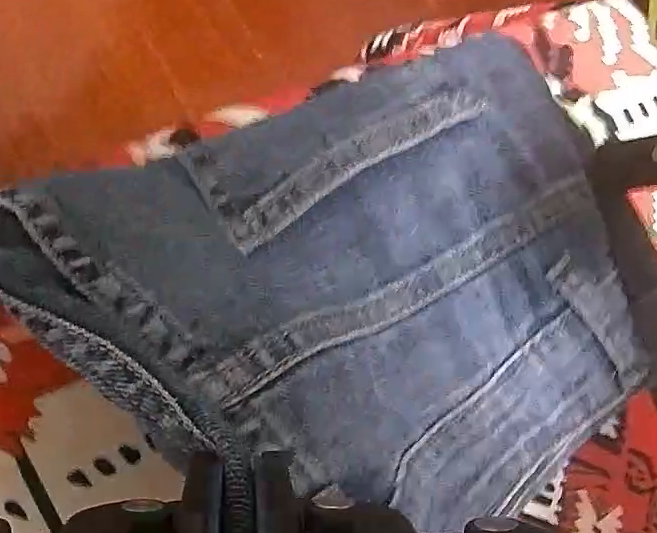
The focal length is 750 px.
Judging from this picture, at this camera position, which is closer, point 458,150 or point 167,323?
point 167,323

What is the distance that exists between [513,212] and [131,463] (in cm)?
17.0

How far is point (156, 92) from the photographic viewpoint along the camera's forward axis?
0.83 metres

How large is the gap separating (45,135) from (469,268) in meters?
0.63

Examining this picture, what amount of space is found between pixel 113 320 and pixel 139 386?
0.02 m

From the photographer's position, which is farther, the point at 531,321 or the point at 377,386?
the point at 531,321

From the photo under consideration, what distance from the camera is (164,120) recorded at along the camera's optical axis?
82.2 centimetres

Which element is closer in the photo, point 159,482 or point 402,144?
point 159,482

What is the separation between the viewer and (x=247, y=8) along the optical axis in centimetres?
91.3

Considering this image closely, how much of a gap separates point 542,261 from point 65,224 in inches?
7.07

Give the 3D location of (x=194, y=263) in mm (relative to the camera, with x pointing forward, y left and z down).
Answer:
(228, 41, -1)

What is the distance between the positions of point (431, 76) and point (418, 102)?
1.6 centimetres

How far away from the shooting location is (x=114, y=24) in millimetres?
835

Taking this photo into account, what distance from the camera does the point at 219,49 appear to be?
34.57 inches

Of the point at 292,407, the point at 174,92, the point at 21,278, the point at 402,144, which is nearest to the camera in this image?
the point at 21,278

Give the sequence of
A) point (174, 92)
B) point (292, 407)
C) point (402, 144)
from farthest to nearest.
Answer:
point (174, 92) → point (402, 144) → point (292, 407)

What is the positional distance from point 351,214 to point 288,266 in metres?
0.03

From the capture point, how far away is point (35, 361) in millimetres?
234

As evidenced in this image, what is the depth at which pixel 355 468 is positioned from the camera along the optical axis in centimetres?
23.2

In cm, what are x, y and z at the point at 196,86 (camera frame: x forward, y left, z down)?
(85.1, 15.2, -21.3)

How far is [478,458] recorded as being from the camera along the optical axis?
0.837 feet

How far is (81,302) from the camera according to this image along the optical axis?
8.19 inches

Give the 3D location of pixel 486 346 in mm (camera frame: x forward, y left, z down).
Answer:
(267, -58, 29)
